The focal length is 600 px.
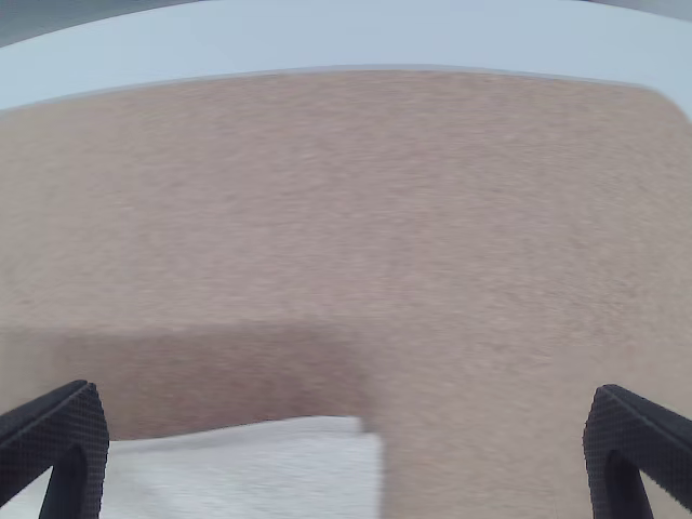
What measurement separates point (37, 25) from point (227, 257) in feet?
0.651

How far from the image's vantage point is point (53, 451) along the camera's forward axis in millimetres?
78

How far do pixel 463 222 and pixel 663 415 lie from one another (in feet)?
0.668

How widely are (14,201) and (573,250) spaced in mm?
294

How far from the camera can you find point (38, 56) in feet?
0.943

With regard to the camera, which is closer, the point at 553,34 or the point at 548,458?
the point at 548,458

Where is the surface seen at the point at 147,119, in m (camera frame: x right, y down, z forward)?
(-0.106, -0.079, 0.281)

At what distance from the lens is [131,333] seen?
26.5 cm

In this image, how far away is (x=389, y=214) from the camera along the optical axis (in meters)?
0.274

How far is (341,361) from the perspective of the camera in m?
0.266

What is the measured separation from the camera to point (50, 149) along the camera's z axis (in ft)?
0.916

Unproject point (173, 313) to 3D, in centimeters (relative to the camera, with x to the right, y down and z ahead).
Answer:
(-8.4, 1.9, 26.6)

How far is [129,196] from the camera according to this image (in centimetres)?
27.6

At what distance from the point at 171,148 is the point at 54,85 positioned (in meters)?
0.094

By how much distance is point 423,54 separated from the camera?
0.937 feet

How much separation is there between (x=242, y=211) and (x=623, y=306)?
19.1 cm

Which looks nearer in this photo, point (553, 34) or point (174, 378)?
point (174, 378)

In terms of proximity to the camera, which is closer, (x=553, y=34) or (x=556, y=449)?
(x=556, y=449)

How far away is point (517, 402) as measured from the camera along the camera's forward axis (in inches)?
10.37

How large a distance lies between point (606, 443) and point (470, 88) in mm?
228

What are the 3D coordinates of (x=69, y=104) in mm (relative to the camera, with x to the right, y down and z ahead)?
(-158, -94, 283)
